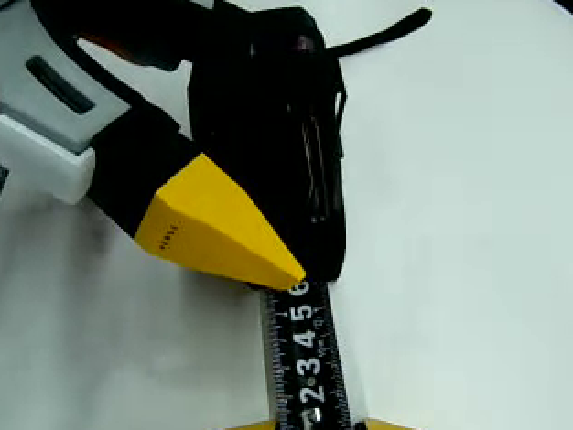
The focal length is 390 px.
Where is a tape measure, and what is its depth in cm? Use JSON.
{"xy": [313, 419], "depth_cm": 10.4}
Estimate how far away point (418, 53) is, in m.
0.238
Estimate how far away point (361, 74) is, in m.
0.230
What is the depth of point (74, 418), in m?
0.127
